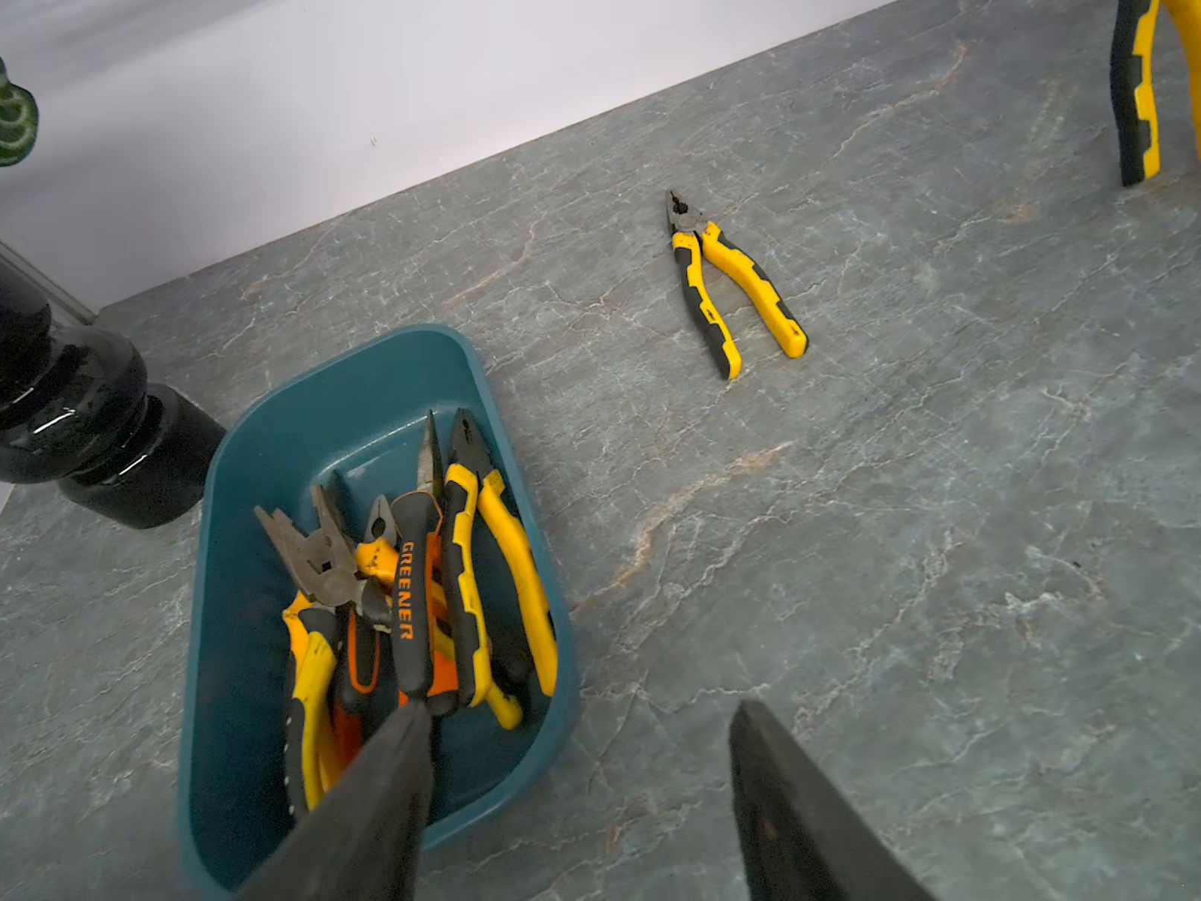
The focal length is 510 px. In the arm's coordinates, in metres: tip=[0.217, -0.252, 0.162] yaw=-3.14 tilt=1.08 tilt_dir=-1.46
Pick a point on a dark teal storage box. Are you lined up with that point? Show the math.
Dark teal storage box: pixel (339, 420)
Going straight down, the gripper lands at: (643, 778)
Gap right in the image ≈ -0.183 m
Gap up in the image ≈ 0.188 m
Image right, in the arm's axes = (cos(yaw), sin(yaw)) = (cos(-3.14), sin(-3.14)) = (-1.000, -0.002)
Image up, in the arm's axes = (-sin(yaw), cos(yaw)) = (0.002, -1.000)
Move = gap right × image right + gap up × image up = -0.183 × (-1.000, -0.002) + 0.188 × (0.002, -1.000) = (0.183, -0.188) m
Goal = tip + move = (0.217, -0.252) + (0.183, -0.188) = (0.400, -0.440) m
Distance to move = √(0.183² + (-0.188)²) = 0.262 m
Lined up (within 0.02 m)? 0.262 ≥ 0.02, so no
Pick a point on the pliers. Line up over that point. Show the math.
Pliers: pixel (699, 239)
Going straight down, the gripper lands at: (643, 778)
Gap right in the image ≈ 0.067 m
Gap up in the image ≈ 0.307 m
Image right, in the arm's axes = (cos(yaw), sin(yaw)) = (cos(-3.14), sin(-3.14)) = (-1.000, -0.002)
Image up, in the arm's axes = (-sin(yaw), cos(yaw)) = (0.002, -1.000)
Move = gap right × image right + gap up × image up = 0.067 × (-1.000, -0.002) + 0.307 × (0.002, -1.000) = (-0.066, -0.307) m
Goal = tip + move = (0.217, -0.252) + (-0.066, -0.307) = (0.151, -0.559) m
Distance to move = √((-0.066)² + (-0.307)²) = 0.314 m
Lined up before the move (within 0.02 m)? 0.314 ≥ 0.02, so no
